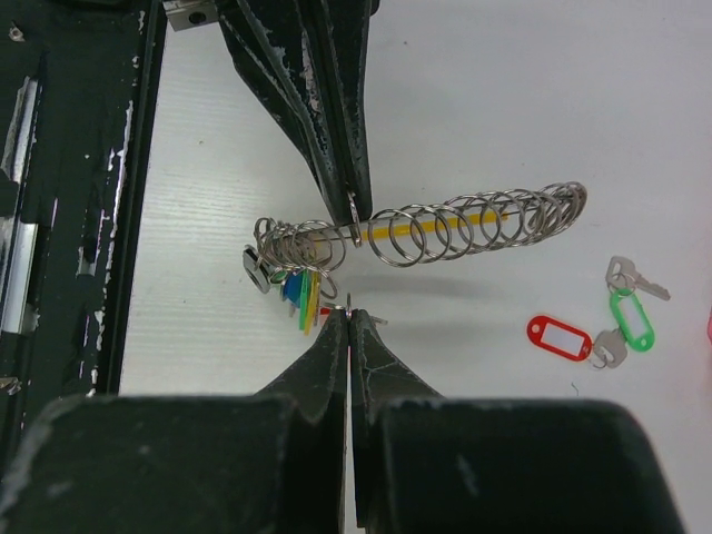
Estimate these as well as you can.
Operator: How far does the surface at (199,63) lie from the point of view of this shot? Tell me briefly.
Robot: Looking through the camera, the surface at (199,63) is about 30.6 centimeters away.
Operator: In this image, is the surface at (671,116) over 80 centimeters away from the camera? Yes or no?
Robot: No.
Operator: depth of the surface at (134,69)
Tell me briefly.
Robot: The surface at (134,69) appears at a camera distance of 29.7 centimeters.
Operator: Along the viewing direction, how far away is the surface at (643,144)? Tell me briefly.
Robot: The surface at (643,144) appears at a camera distance of 33.8 centimeters.
